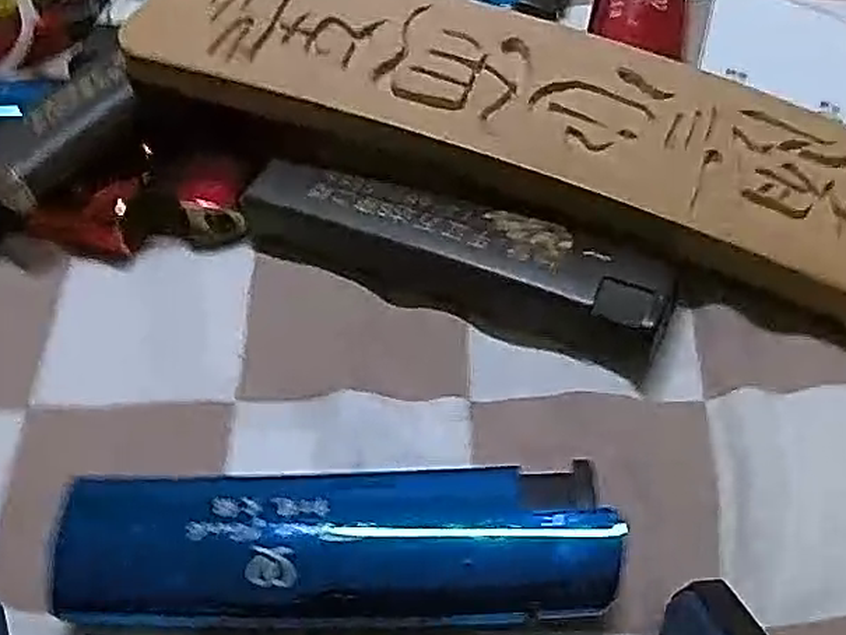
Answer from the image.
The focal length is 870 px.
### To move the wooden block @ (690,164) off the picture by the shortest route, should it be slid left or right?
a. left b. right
b

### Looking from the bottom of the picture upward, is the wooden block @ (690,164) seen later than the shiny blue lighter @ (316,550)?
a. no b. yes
b

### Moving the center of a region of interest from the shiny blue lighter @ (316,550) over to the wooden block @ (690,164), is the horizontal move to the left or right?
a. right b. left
a

